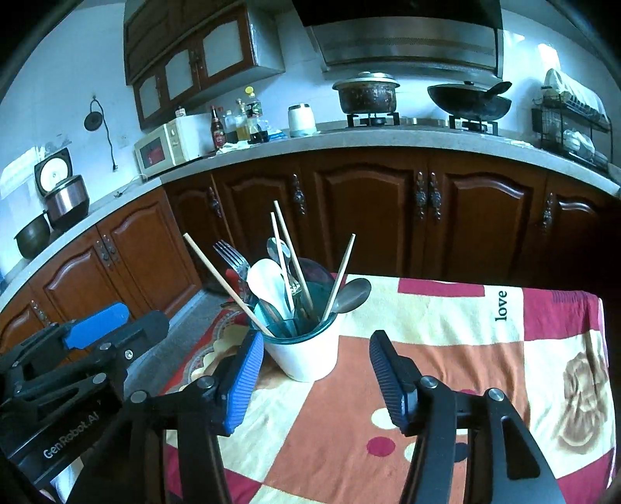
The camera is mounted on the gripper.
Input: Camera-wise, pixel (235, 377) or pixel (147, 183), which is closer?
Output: pixel (235, 377)
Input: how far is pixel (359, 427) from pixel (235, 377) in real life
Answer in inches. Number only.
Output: 9.9
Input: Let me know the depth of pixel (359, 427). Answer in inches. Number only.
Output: 10.2
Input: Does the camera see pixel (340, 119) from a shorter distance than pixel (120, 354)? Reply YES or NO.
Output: NO
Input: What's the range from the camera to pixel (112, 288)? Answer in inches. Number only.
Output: 32.3
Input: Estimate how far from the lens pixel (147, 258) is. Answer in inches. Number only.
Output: 39.1
